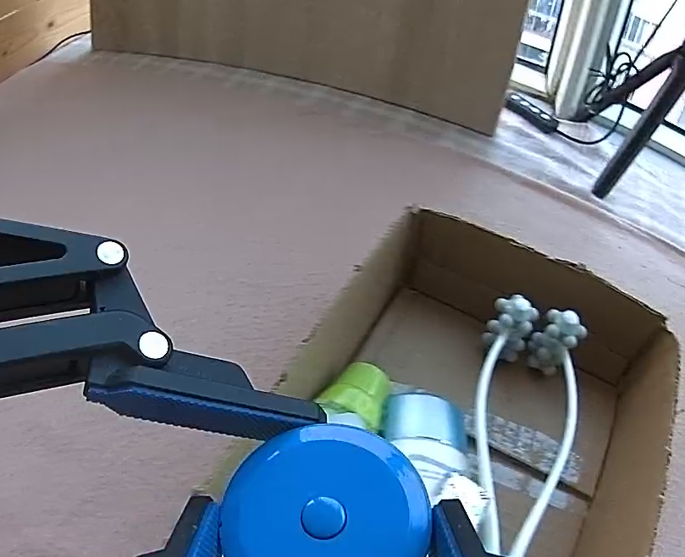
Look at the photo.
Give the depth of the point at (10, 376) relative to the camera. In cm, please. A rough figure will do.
approx. 10 centimeters
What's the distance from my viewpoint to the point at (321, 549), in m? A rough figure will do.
approx. 0.10 meters
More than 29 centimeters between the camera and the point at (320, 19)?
yes
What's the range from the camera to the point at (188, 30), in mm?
approx. 562 millimeters
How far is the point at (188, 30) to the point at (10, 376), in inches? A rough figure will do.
approx. 23 inches
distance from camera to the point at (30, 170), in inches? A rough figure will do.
approx. 17 inches
